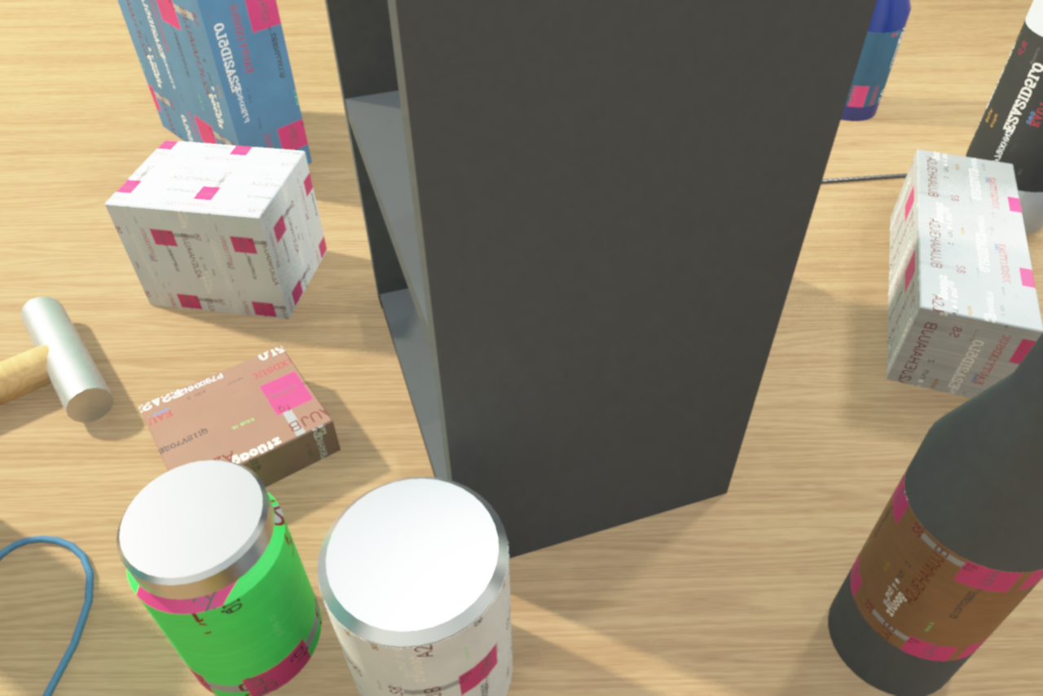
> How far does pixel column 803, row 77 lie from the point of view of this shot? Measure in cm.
26.6
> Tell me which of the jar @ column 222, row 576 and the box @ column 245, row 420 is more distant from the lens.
box
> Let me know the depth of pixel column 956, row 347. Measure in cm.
47.7
